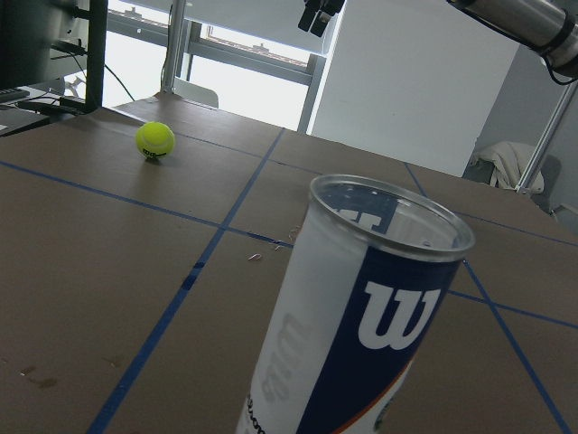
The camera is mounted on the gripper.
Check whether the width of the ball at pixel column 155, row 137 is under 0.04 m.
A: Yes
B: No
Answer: B
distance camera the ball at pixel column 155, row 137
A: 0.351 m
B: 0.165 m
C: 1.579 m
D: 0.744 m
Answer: D
